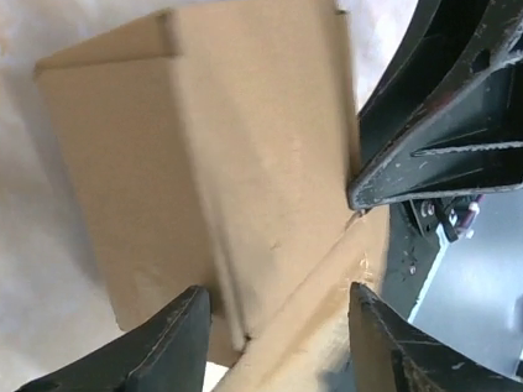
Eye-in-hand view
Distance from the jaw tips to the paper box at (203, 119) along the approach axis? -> 4cm ahead.
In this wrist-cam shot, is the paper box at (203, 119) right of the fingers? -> nope
